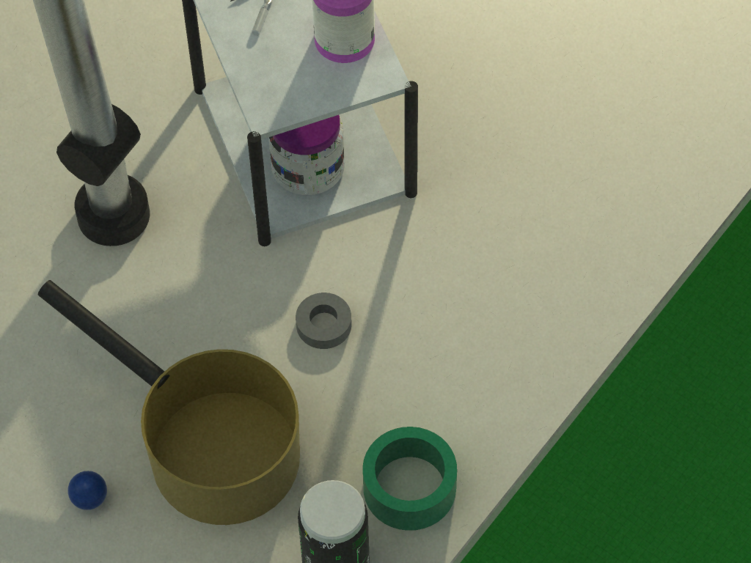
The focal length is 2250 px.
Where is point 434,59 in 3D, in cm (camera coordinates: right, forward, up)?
(7.3, 277.8, 27.4)

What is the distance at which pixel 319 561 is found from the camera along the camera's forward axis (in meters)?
2.341

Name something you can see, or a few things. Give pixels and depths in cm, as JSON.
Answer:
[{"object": "jar", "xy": [334, 524], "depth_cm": 229.8}]

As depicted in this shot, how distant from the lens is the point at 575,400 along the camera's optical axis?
8.307ft

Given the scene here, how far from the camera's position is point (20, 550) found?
2446 millimetres

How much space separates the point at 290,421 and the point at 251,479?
0.078 m

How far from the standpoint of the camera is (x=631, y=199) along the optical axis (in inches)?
105.11

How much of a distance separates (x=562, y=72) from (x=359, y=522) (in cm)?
73.0

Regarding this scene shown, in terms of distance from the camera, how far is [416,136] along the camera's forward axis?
2.568 meters

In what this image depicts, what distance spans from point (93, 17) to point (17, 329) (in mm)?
454

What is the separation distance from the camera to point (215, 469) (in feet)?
8.165

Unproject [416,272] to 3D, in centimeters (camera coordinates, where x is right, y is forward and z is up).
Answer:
(4.8, 262.1, 1.1)

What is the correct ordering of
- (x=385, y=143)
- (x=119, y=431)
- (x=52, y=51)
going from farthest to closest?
(x=385, y=143) → (x=119, y=431) → (x=52, y=51)

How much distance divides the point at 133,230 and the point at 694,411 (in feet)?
3.368

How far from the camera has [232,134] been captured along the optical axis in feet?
8.901

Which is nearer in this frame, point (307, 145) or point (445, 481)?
point (445, 481)

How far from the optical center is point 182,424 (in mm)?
2518

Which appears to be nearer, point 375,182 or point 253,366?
point 253,366
